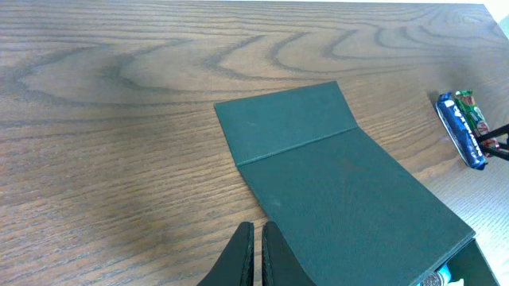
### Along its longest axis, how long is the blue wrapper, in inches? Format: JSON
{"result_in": 5.7}

